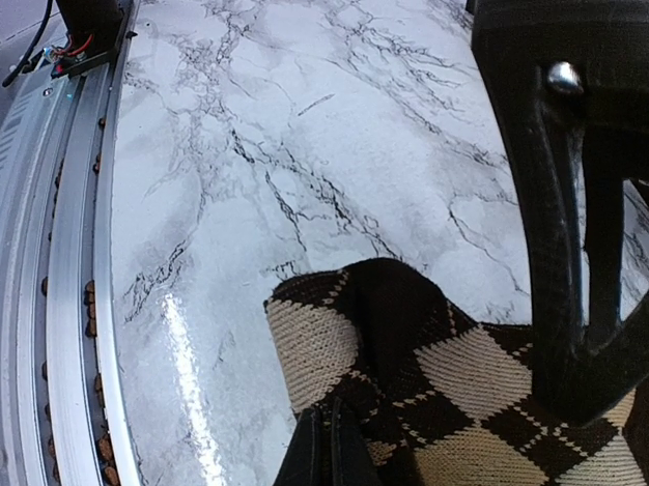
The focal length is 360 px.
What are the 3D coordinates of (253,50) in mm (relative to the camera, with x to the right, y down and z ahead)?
(-53, -144, 237)

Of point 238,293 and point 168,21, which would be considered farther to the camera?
point 168,21

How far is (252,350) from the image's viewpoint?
12.2 centimetres

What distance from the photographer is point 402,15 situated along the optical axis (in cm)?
28.0

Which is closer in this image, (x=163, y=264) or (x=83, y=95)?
(x=163, y=264)

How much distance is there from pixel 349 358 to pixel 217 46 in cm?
25.7

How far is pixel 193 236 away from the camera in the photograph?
0.15m

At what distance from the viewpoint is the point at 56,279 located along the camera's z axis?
13.8 cm

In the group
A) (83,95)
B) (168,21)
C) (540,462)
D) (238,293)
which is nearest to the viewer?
(540,462)

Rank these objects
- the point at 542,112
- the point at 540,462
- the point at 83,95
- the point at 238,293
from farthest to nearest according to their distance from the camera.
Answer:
the point at 83,95 > the point at 238,293 > the point at 540,462 > the point at 542,112

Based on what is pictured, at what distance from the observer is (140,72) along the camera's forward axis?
230 mm

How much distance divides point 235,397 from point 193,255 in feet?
0.20

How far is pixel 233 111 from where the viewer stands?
0.640ft

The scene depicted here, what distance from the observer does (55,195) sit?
0.17m

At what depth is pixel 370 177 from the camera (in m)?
0.17

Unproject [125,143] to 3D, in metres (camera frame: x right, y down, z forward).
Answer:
(-0.117, -0.059, 0.183)

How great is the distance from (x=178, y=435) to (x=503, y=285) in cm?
13.8

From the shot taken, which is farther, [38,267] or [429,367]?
[38,267]

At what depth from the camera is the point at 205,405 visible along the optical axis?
11.1 cm

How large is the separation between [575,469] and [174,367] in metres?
0.15

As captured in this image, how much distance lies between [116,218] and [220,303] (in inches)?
2.93

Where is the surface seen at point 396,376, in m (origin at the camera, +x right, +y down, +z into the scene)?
(0.023, 0.042, 0.105)

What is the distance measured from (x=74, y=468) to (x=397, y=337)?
133 mm
